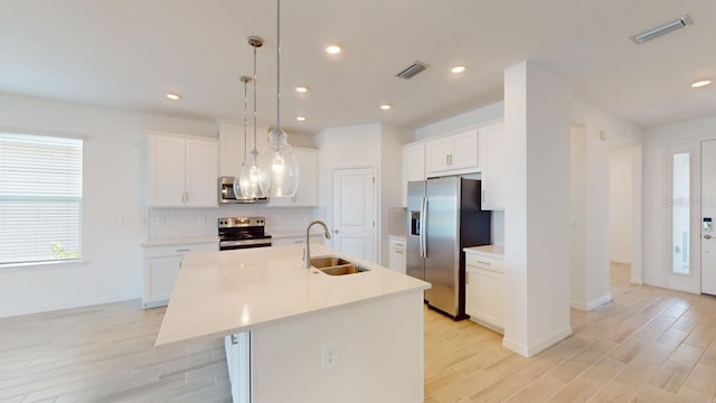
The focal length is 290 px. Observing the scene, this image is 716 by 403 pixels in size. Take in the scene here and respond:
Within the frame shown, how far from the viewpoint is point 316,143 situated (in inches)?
213

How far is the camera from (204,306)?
1.50 metres

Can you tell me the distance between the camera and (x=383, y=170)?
4.61 metres

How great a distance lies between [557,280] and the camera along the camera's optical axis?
2.89m

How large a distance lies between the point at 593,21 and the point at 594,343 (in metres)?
2.82

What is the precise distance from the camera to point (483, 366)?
8.02 ft

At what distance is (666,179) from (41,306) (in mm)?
9003

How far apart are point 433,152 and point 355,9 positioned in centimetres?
254

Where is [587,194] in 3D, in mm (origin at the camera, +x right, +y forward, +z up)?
(2939, 3717, 93)

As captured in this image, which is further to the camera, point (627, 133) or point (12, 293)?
point (627, 133)

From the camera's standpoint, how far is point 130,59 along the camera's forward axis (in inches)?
102

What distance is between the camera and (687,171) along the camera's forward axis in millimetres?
4352

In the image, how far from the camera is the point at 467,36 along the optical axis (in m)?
2.23

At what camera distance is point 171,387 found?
2188 millimetres

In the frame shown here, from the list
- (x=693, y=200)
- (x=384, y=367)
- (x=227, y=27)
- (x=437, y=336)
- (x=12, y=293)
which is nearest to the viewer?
(x=384, y=367)

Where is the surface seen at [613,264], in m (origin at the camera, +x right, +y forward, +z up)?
(5.54, 6.30, -1.37)

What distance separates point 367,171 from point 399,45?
250 centimetres

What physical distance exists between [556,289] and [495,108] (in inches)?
88.4

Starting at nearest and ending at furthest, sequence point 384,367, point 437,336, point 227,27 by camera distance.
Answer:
point 384,367
point 227,27
point 437,336

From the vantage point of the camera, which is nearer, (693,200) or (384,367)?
(384,367)

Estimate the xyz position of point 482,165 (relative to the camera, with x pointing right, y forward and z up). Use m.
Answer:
(1.48, 3.44, 0.43)

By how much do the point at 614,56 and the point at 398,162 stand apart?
2.83 m

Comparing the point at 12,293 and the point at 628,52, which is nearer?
the point at 628,52
